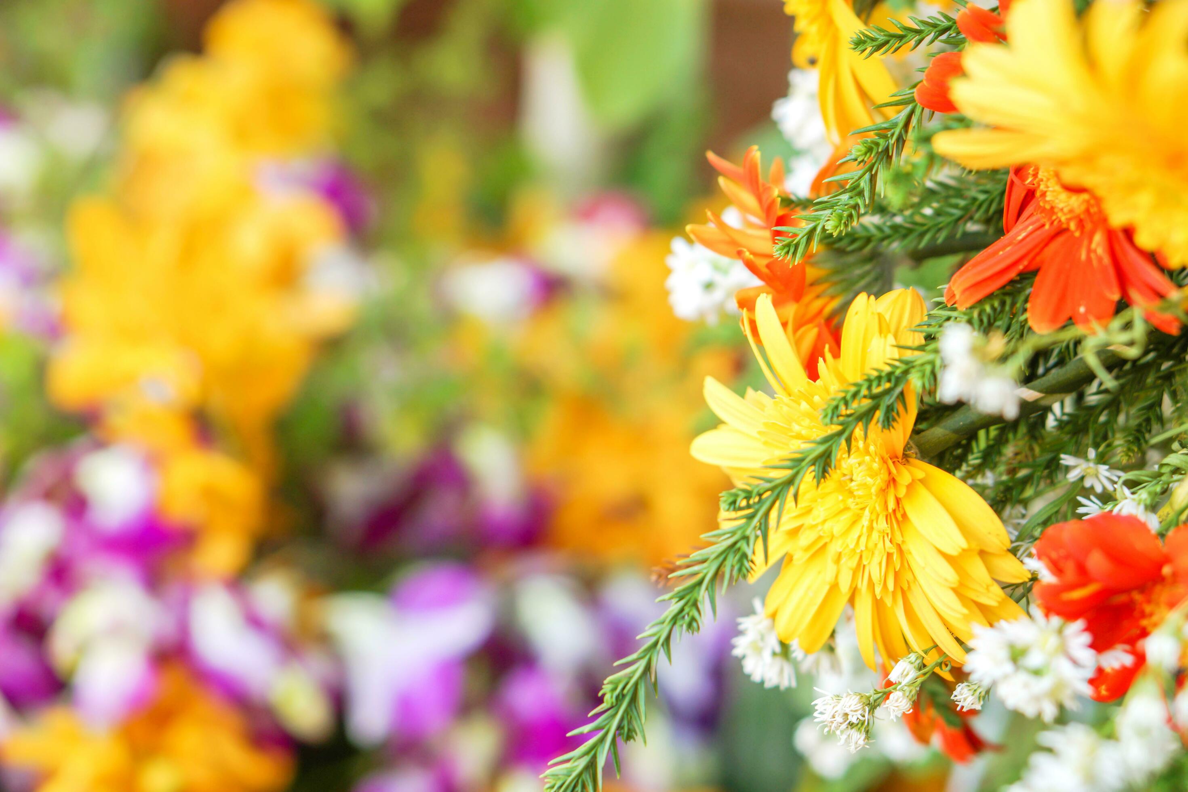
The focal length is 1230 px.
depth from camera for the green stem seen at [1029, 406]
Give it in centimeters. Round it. 34
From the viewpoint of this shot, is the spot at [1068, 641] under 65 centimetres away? Yes
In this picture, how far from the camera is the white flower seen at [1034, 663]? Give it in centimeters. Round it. 29
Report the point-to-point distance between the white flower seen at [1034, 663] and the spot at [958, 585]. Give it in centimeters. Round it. 4
